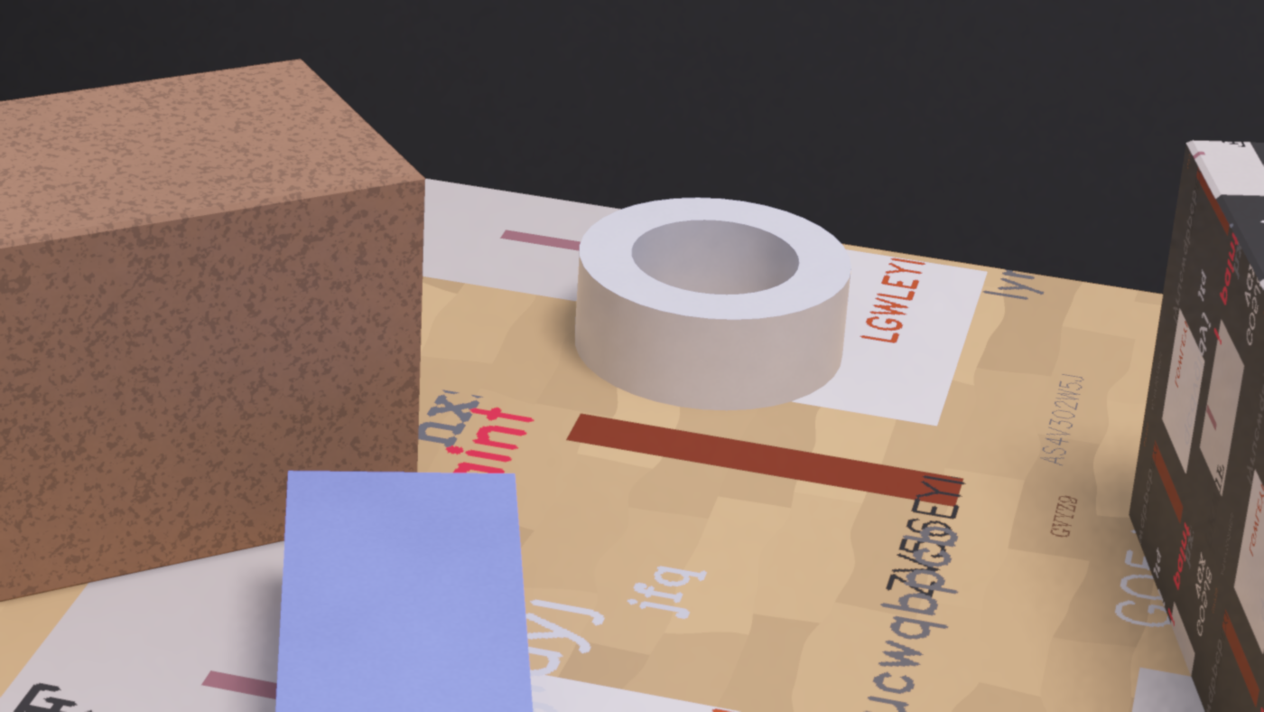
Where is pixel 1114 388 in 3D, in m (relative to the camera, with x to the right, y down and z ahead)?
(0.092, 0.006, 0.583)

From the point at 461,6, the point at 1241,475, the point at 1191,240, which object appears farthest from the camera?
the point at 461,6

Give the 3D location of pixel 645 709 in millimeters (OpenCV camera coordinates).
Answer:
(2, 55, 479)

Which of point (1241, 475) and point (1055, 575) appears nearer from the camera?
point (1241, 475)

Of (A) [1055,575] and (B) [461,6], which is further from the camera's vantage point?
(B) [461,6]

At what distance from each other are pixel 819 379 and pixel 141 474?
0.458 ft

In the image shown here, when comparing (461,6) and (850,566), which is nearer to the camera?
(850,566)

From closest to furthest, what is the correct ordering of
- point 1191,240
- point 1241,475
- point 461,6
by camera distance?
1. point 1241,475
2. point 1191,240
3. point 461,6

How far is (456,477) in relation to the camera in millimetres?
493

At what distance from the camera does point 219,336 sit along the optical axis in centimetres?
49.2

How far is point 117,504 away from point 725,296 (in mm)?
127

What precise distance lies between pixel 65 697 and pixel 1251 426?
0.187 meters

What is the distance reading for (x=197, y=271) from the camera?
1.589 feet

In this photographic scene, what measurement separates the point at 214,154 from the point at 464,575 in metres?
0.085

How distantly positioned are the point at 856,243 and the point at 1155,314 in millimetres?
262

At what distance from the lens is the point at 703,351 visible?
1.838 ft

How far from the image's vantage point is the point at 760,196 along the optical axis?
0.870 meters

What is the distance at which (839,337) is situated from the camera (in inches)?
22.72

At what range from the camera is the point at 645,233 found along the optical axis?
58.7cm

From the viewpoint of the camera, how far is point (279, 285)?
19.40 inches

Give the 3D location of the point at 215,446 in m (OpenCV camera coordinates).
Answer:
(-0.068, 0.015, 0.501)

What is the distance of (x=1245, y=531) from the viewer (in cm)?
46.5
